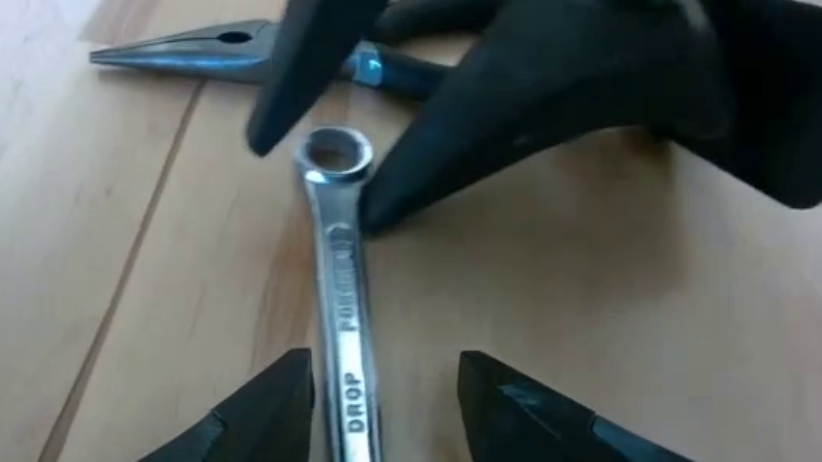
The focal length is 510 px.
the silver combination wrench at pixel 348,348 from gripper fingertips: 14 millimetres
